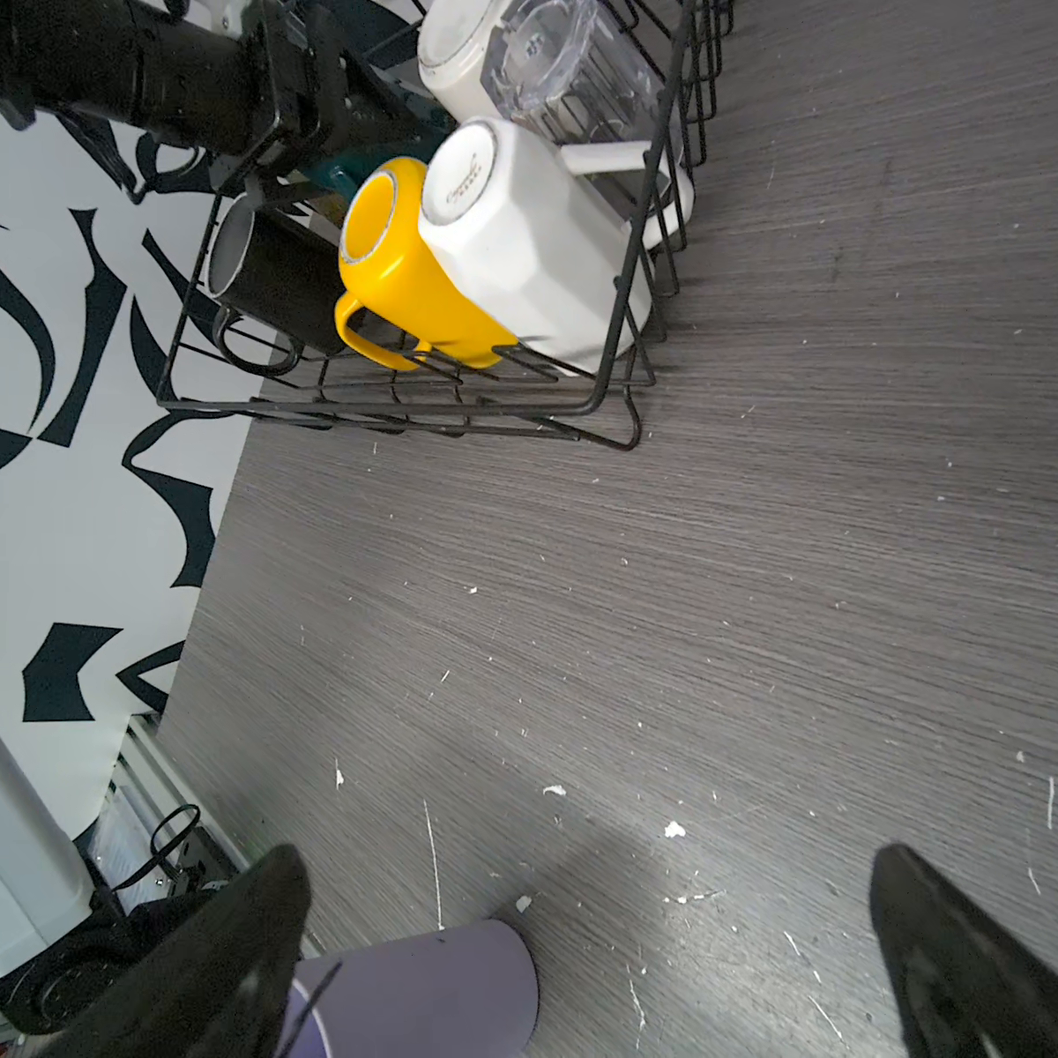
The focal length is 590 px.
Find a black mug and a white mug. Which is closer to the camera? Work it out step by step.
Black mug: pixel (273, 280), depth ≈ 42.4 cm
White mug: pixel (526, 236), depth ≈ 25.5 cm
Comparison: 25.5 < 42.4
Closer: white mug
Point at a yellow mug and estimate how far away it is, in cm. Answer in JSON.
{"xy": [397, 280], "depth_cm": 31.4}
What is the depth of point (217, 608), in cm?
60.6
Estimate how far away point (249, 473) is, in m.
0.633
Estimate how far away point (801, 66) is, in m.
0.339
